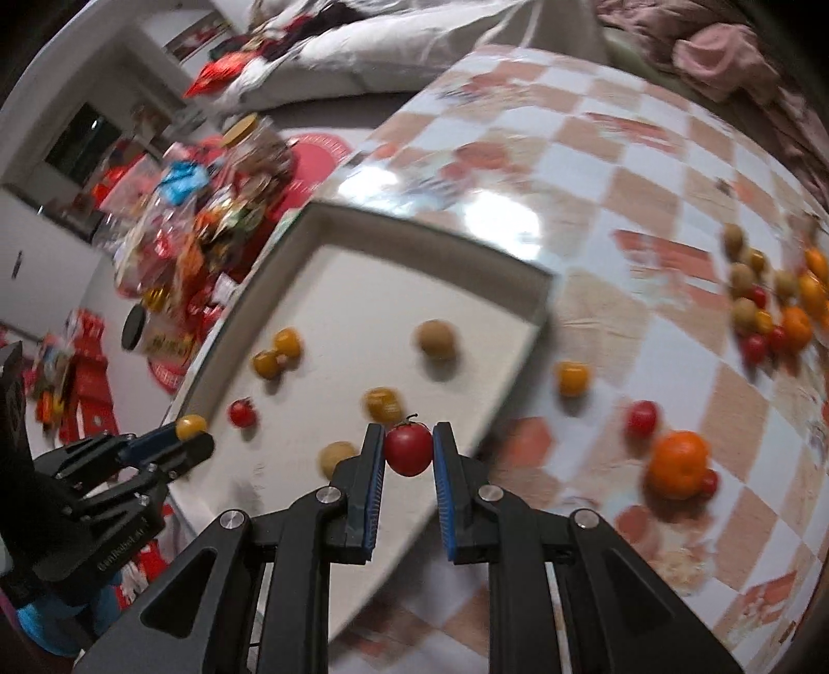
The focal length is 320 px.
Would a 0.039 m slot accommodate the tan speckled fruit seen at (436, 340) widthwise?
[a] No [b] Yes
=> [b]
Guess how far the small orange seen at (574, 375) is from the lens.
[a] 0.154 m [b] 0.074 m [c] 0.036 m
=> [a]
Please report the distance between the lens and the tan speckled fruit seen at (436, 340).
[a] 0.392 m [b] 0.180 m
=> [b]
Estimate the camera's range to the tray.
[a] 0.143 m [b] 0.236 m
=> [b]
